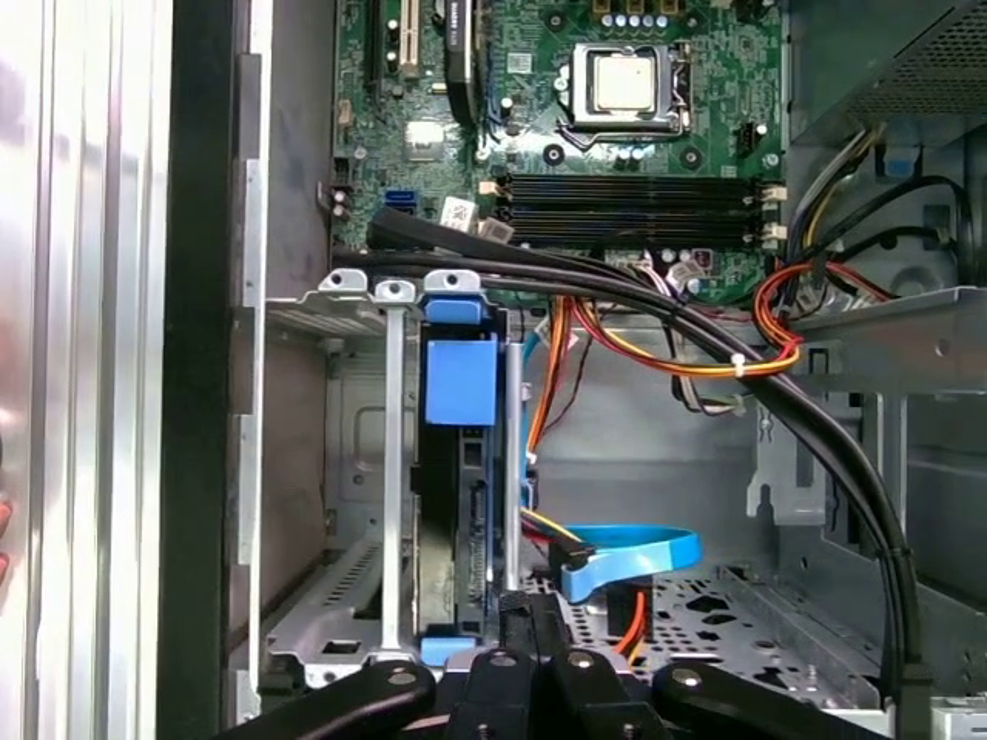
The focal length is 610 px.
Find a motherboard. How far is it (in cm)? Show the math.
Location: (608, 130)
Endpoints: (333, 152), (781, 152)
Size in pixels = 781 - 333 = 448 px
Actual size: about 24.6 cm
Depth = focal length * actual size / size in pixels = 610 * 24.6 / 448 = 33.5 cm
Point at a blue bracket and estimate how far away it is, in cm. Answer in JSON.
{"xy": [633, 551], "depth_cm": 16.1}
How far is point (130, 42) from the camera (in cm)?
35.3
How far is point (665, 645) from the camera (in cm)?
24.9
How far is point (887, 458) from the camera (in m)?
0.240
